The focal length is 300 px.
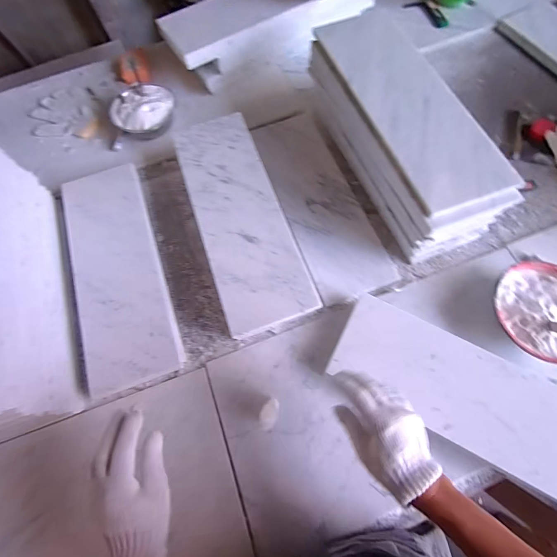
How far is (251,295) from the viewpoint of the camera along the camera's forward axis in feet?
1.596

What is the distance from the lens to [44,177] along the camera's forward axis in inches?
27.50

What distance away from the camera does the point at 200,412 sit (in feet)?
1.629

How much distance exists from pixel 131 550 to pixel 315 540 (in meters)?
0.256

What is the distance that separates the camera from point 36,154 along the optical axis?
28.35 inches

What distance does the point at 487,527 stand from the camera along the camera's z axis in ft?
0.936

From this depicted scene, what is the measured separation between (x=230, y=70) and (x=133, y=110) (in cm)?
25.5

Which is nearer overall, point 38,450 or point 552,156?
point 38,450

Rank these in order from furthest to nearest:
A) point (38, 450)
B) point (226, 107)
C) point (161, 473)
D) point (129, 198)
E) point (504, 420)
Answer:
point (226, 107) → point (129, 198) → point (38, 450) → point (504, 420) → point (161, 473)

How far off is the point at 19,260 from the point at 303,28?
80.8 centimetres

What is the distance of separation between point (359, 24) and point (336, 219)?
1.210 feet

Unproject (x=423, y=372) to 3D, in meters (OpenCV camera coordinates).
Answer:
(0.231, 0.150, 0.469)

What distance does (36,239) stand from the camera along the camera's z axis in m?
0.540

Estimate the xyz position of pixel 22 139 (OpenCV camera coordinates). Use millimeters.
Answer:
(-637, -347, 736)

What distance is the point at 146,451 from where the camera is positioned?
343 mm

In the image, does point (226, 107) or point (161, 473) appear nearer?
point (161, 473)

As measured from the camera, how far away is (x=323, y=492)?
0.447 metres

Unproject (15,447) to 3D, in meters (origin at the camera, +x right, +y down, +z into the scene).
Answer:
(-0.438, 0.281, 0.492)

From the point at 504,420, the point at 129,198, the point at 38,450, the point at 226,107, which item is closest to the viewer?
the point at 504,420

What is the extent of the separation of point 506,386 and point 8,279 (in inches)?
30.66

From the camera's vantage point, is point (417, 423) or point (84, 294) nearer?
point (417, 423)

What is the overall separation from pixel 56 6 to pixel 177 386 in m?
1.880

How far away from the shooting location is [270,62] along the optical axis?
76.6 cm
